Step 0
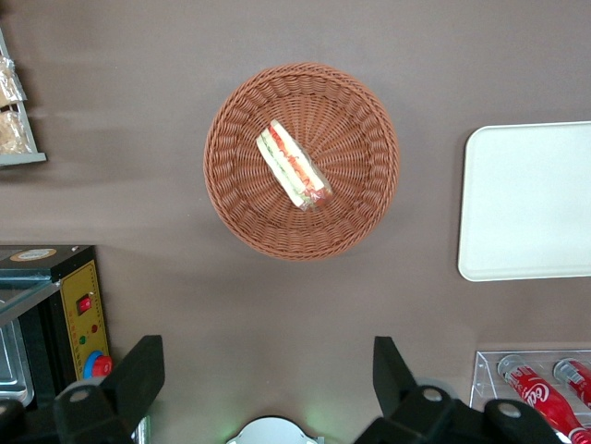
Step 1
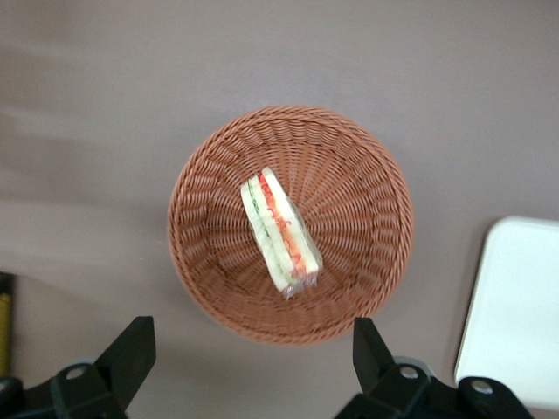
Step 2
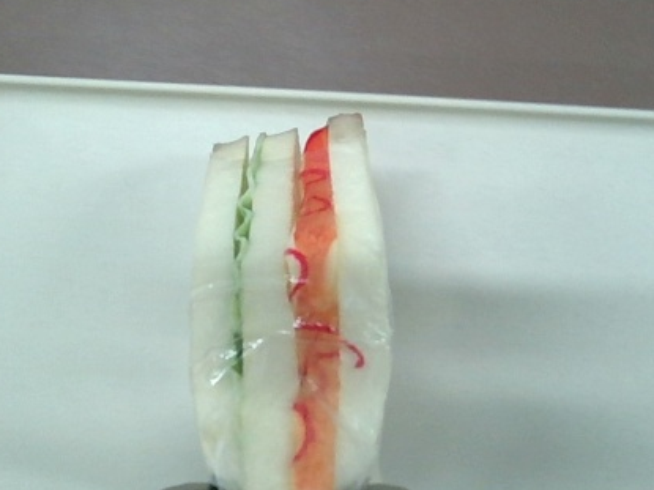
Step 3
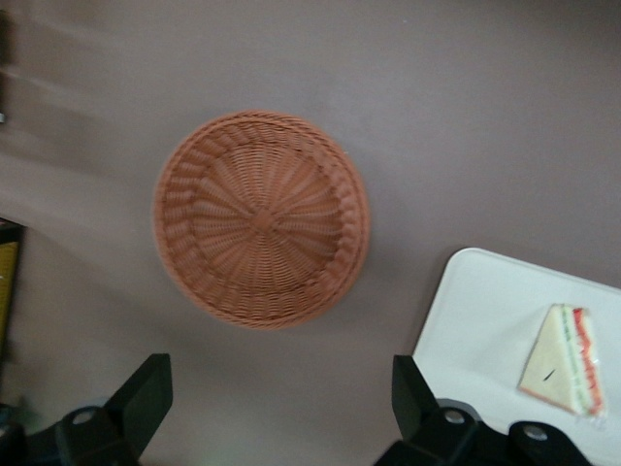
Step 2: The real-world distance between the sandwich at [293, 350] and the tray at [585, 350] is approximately 19.1cm.
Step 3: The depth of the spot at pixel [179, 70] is 52.4cm.
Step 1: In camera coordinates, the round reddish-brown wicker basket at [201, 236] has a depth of 44.1cm.
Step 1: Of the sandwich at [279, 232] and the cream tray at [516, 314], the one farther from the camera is the cream tray.
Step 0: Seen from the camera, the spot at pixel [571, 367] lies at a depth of 65.5cm.
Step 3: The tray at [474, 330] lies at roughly 55.1cm from the camera.
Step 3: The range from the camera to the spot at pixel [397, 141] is 51.3cm.
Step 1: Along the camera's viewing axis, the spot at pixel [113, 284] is 47.0cm out.
